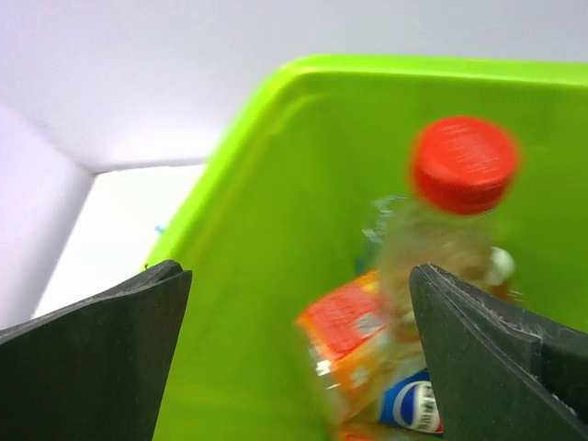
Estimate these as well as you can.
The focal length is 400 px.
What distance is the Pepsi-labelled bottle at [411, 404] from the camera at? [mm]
Maybe 247 mm.
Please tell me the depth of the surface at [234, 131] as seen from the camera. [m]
The surface at [234, 131] sits about 0.272 m away.
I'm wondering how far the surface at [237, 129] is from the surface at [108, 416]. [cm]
Approximately 20.9 cm.
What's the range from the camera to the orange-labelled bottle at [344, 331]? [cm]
The camera is 26.3 cm from the orange-labelled bottle at [344, 331].
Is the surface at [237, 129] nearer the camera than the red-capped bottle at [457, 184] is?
No.
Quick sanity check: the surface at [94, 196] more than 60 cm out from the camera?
Yes.
